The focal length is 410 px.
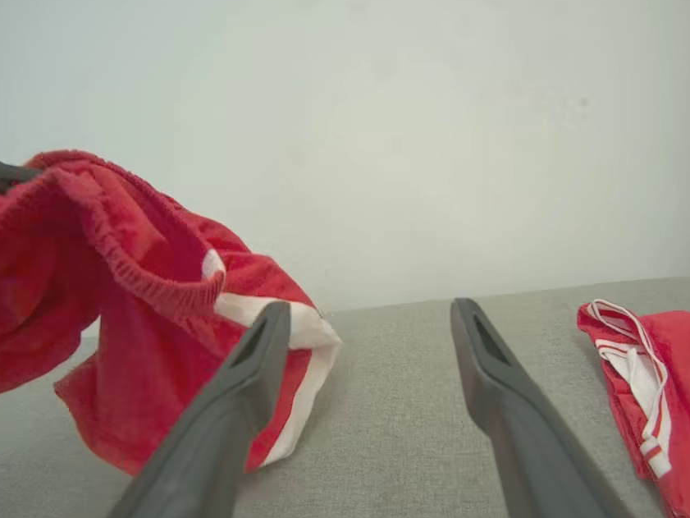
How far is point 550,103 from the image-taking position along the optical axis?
56.1 centimetres

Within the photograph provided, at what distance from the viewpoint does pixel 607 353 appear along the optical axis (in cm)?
28.0

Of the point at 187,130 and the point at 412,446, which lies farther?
the point at 187,130

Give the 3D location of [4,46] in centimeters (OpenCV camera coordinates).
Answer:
(-52.9, -33.0, 68.3)

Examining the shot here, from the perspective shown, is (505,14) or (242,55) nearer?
(505,14)

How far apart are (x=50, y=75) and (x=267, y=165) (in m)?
0.36

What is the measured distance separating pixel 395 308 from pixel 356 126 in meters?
0.29

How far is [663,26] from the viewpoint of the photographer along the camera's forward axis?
1.660 feet

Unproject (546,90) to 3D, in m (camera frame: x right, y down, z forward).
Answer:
(0.283, -0.236, 0.557)

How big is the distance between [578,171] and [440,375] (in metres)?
0.43

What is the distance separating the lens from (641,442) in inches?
8.37

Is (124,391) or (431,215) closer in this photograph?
(124,391)

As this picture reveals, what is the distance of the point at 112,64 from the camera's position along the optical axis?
0.66 meters

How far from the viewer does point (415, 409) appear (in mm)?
302

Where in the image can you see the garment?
[105,245]

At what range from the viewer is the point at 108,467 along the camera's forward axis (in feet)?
1.03

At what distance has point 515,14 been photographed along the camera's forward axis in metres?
0.54

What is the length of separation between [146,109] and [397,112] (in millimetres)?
390
